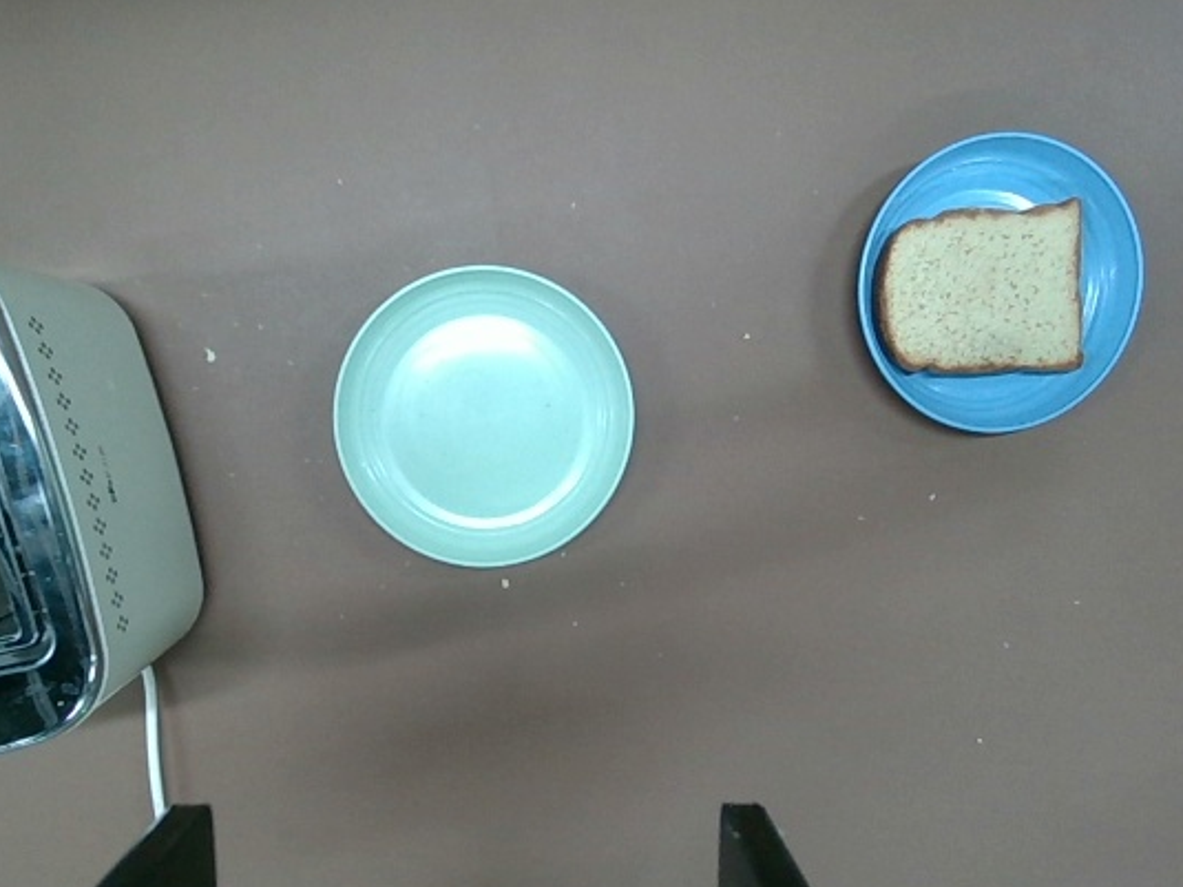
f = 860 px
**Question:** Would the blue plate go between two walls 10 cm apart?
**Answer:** no

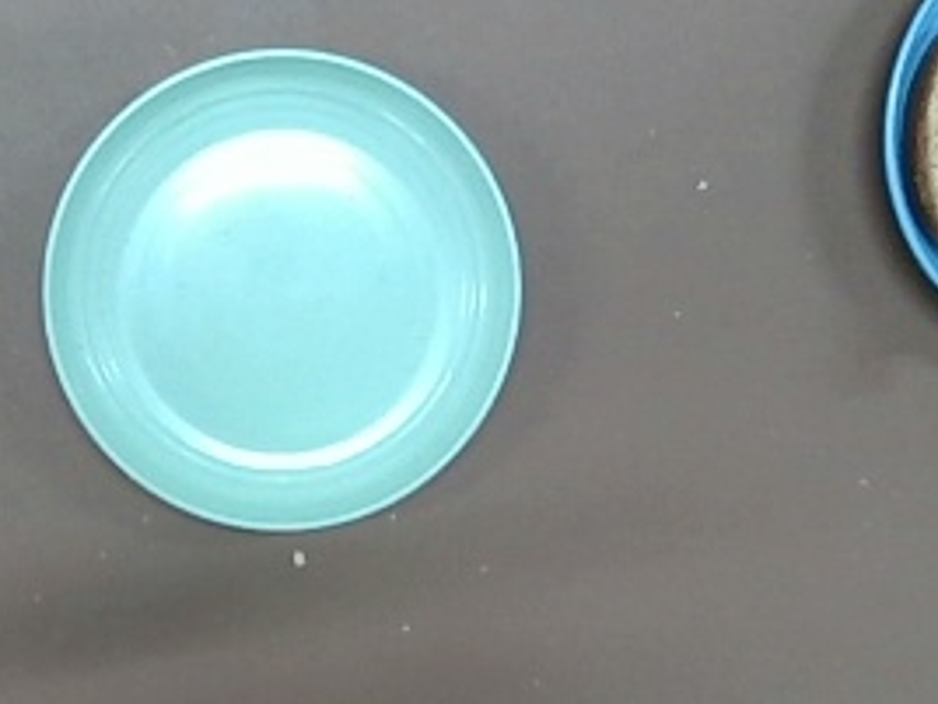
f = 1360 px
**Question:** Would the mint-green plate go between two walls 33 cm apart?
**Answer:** yes

